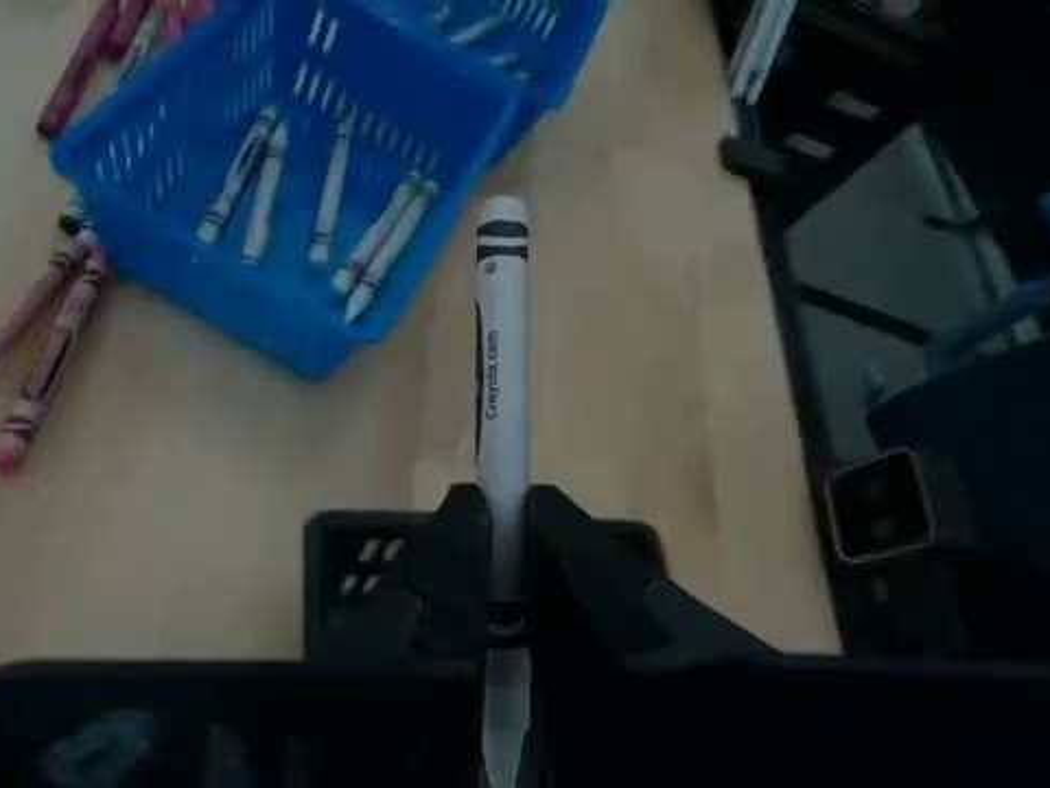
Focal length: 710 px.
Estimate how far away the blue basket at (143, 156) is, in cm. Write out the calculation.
Physical size ≈ 11.4 cm
Edge pixels: (134, 76), (437, 257)
Apparent size = √((437 - 134)² + (257 - 76)²) = 353 px
Depth = focal length × physical size / apparent size = 710 × 11.4 / 353 = 22.9 cm
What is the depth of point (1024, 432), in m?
0.901
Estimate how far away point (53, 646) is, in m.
0.199
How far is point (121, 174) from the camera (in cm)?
23.6
